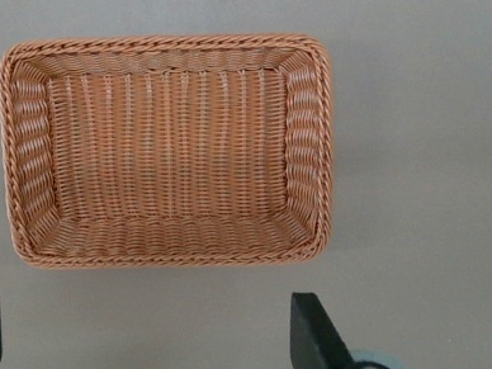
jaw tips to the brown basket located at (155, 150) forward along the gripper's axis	0.409 m
